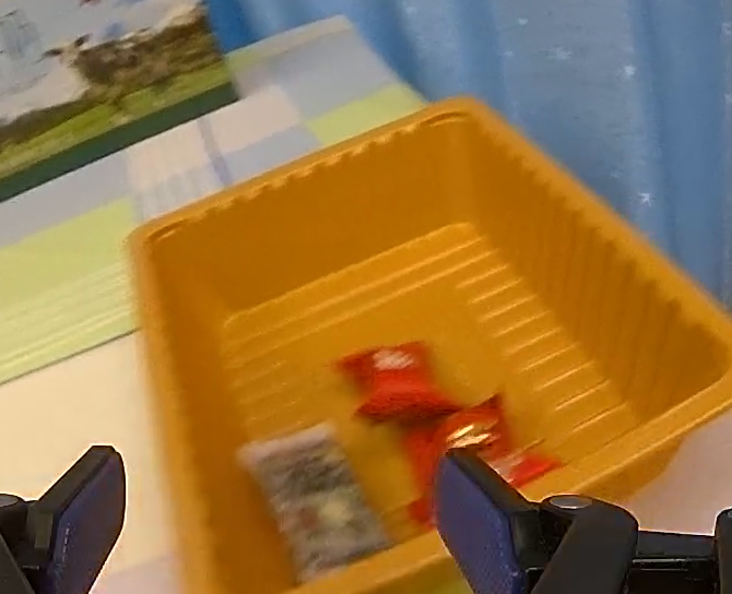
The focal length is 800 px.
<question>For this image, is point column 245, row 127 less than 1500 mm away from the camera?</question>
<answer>Yes</answer>
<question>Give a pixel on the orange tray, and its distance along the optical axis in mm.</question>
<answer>column 624, row 240, 330 mm</answer>
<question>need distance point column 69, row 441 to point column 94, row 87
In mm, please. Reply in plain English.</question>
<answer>About 351 mm apart.</answer>
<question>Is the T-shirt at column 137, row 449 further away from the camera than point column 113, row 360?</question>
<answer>The camera can't see the T-shirt from here.</answer>
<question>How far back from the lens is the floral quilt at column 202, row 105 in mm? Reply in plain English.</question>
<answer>This image doesn't seem to have a floral quilt in it.</answer>
